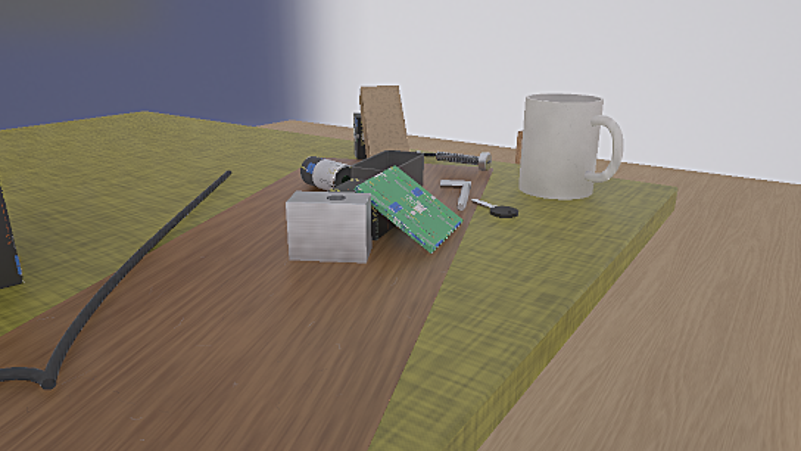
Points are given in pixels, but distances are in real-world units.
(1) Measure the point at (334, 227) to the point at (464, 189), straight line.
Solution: About 22cm
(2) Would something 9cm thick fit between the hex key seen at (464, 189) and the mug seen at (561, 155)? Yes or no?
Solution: No
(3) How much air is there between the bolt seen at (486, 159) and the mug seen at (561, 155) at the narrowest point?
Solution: About 6cm
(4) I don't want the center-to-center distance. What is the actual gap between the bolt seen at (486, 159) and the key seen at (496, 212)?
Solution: About 13cm
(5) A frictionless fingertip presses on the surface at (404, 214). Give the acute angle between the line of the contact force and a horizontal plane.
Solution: About 57°
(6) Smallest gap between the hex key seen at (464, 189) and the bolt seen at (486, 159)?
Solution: About 7cm
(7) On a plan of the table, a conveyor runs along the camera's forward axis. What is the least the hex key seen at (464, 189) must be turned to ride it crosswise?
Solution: About 80°
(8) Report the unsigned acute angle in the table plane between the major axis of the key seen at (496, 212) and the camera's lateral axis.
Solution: About 57°
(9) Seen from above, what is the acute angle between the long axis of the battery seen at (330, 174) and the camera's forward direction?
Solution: About 44°
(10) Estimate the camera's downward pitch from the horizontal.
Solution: About 19°
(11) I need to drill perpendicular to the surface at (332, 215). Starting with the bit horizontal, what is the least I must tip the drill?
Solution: About 0°
